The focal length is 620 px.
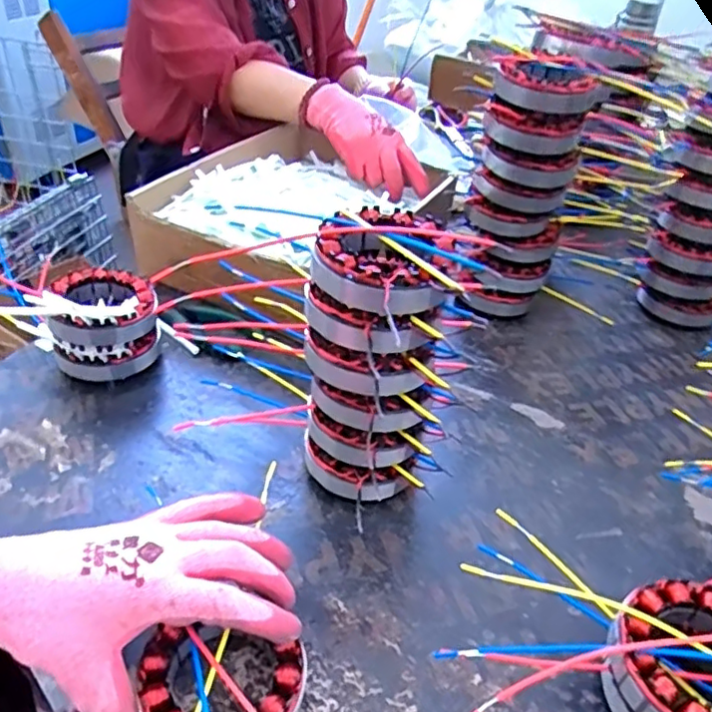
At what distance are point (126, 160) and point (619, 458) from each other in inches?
39.36

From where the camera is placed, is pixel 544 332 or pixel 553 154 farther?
pixel 544 332

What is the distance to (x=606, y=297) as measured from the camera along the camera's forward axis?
722 millimetres

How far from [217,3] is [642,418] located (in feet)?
2.502

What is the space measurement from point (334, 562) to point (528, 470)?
7.10 inches

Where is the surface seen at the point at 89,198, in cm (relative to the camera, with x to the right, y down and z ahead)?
(-57.1, -33.6, 132.5)

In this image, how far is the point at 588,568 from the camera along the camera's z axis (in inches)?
16.91

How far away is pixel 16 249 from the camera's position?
1.256m

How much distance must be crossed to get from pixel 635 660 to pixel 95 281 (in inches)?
19.13

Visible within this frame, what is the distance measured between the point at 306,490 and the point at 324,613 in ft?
0.322

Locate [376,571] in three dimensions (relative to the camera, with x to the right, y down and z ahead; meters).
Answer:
(0.014, 0.145, 0.414)

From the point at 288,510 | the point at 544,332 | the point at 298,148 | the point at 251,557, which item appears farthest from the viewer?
the point at 298,148

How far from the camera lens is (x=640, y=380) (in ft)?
2.002

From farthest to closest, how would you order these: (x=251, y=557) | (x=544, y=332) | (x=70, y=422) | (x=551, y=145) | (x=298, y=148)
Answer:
(x=298, y=148) > (x=544, y=332) > (x=551, y=145) > (x=70, y=422) > (x=251, y=557)

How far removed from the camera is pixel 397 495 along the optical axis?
0.463 m

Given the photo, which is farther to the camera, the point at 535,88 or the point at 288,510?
the point at 535,88

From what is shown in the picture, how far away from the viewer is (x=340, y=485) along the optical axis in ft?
1.454

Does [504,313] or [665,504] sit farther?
[504,313]

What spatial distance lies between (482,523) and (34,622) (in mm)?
292

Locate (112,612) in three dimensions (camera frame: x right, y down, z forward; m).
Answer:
(-0.119, 0.125, 0.301)

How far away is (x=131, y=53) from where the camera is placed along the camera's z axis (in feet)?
3.342

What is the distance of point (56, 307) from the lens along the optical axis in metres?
0.477

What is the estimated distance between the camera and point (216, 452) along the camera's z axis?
19.09 inches
